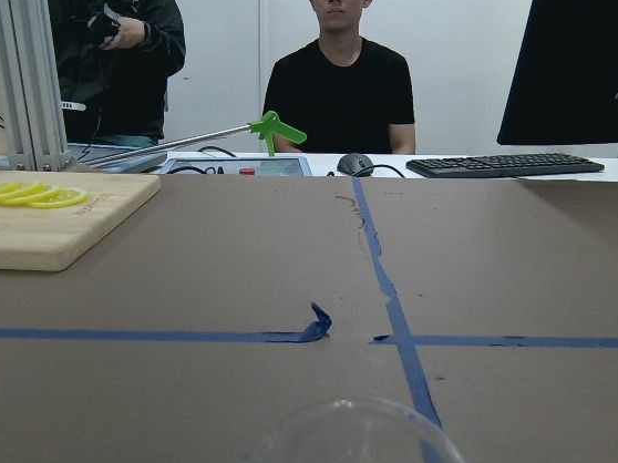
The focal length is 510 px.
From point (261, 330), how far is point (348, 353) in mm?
56

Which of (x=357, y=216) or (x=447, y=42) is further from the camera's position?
(x=447, y=42)

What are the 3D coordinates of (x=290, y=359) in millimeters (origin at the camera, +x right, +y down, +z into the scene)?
(-10, 70, 279)

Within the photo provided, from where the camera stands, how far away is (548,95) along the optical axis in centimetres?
71.0

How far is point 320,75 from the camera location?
1.617m

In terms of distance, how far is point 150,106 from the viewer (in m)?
1.686

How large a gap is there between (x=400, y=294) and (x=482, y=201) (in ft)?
0.904

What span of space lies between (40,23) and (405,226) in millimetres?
473

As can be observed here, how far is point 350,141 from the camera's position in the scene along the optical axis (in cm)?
164.9

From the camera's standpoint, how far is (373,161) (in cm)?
127.8

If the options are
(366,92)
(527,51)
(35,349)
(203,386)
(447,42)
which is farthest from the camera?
(447,42)

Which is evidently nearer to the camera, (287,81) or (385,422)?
(385,422)

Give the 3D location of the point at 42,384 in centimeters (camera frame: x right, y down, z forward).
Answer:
(-13.3, 7.7, 25.3)

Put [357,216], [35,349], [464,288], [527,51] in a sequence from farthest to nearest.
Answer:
[527,51] > [357,216] > [464,288] > [35,349]

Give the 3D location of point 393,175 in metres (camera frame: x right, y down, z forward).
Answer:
(0.188, -0.124, 1.138)

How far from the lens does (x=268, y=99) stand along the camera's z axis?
1659mm

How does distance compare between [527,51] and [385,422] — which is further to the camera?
[527,51]

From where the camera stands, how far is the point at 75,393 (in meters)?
0.247

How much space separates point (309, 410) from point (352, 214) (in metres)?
0.308

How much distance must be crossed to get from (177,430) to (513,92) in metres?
0.641

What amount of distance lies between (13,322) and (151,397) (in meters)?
0.124

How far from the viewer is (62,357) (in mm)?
276

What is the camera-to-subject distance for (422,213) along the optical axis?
53.4 cm
